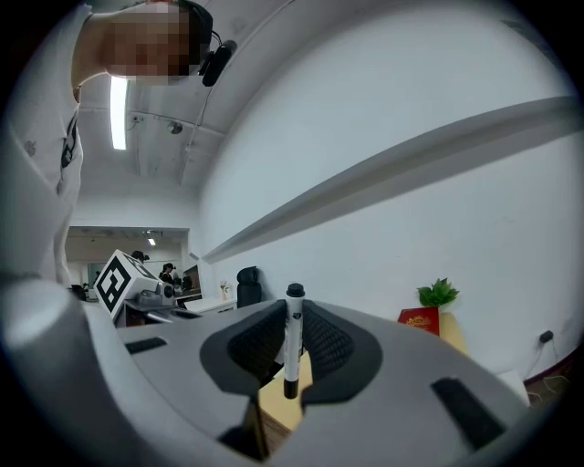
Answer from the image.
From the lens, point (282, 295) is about 1098 mm away.
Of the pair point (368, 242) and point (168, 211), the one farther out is point (168, 211).
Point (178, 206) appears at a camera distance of 2563 mm.
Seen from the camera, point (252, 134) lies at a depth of 1196 mm.
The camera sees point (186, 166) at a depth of 2184 mm.
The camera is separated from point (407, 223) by 531 mm.
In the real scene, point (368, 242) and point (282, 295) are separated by 808 mm, point to point.
